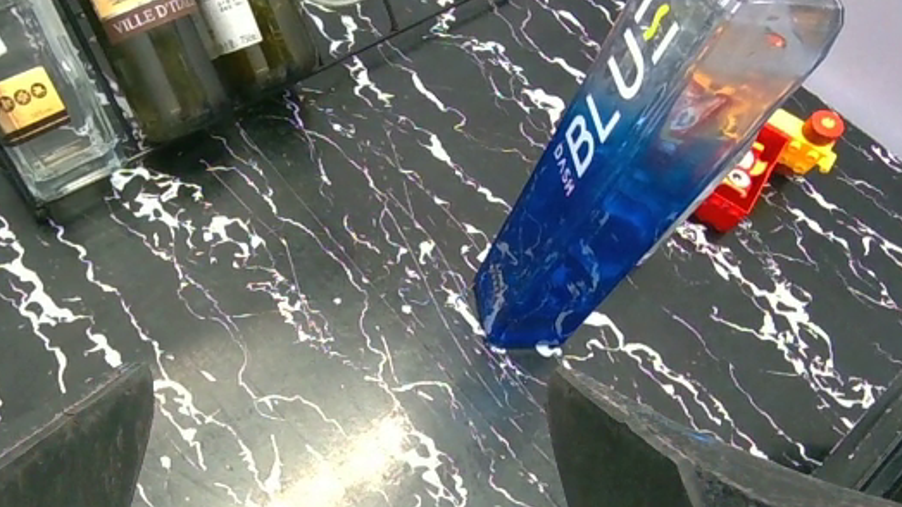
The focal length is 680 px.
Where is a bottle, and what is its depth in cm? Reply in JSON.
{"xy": [733, 11], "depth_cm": 24.0}
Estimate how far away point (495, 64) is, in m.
0.62
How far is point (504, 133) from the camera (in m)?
0.57
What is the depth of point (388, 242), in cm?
50.3
